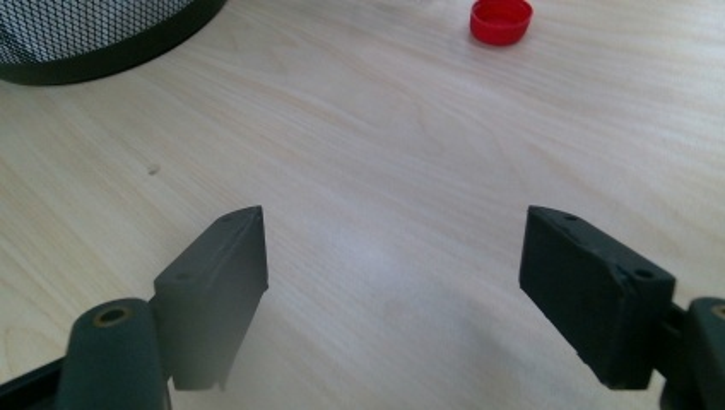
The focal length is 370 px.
Input: Is the red bottle cap at (x=500, y=21) set back farther from the camera than the spot at (x=602, y=262)? Return a boolean.
Output: True
Input: Camera-to-spot at (x=243, y=255) range? In centimetres, please. Digits only.
Output: 8.5
Input: I need the actual distance from the red bottle cap at (x=500, y=21) to the spot at (x=347, y=316), not the on-screen one. In centimetres, please. Digits only.
Output: 18.9
Input: I'm trying to tell which is farther from the camera, the spot at (x=347, y=316) or the spot at (x=216, y=310).
Output: spot at (x=347, y=316)
Input: How much distance separates the camera from the spot at (x=229, y=393)? In centimetres, please. Digits only.
Output: 12.4
